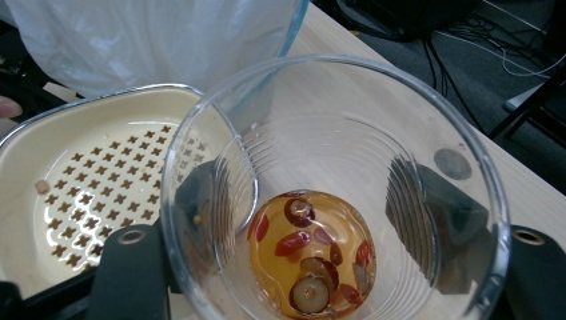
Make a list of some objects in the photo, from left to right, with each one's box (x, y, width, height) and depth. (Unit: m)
cream plastic basket: [0, 84, 202, 213], 0.198 m
white plastic bag: [7, 0, 301, 96], 0.200 m
black cable: [340, 9, 63, 32], 1.721 m
black cable: [433, 51, 17, 45], 1.504 m

